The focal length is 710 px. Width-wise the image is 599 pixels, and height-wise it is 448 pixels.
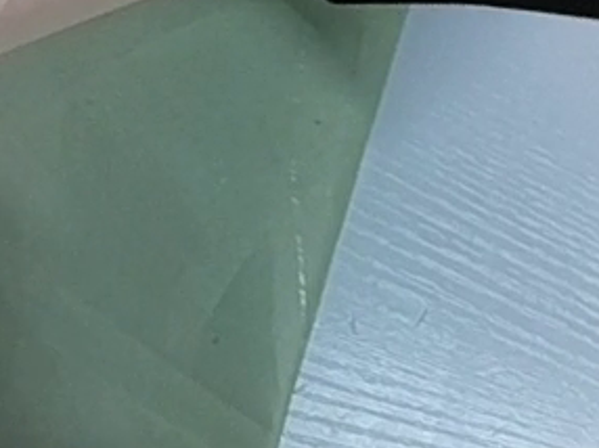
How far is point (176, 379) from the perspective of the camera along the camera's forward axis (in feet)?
0.461

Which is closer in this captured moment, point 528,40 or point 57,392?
point 57,392

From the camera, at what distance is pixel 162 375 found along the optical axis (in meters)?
0.140

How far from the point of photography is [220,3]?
0.158m

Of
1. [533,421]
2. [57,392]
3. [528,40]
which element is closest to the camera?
[57,392]

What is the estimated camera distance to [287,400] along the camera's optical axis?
145 millimetres

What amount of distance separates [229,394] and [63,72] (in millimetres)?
77

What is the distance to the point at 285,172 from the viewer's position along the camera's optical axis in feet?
0.506

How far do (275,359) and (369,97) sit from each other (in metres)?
0.063

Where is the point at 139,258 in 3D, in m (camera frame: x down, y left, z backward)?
(0.007, 0.033, -0.144)

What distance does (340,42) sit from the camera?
16.3cm

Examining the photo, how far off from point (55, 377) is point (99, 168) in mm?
44

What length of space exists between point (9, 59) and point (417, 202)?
0.317 feet

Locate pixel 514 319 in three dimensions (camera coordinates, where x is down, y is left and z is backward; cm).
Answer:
(2.2, -4.9, -15.9)

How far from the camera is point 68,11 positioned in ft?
0.491

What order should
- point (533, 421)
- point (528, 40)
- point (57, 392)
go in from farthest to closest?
point (528, 40)
point (533, 421)
point (57, 392)

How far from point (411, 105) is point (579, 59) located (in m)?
0.053

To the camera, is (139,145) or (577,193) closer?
(139,145)

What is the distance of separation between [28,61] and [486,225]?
11.0cm

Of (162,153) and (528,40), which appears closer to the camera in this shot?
(162,153)

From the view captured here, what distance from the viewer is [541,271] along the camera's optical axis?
0.534ft

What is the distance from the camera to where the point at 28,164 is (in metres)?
0.142

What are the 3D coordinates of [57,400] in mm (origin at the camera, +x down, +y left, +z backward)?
(35, 49, -134)
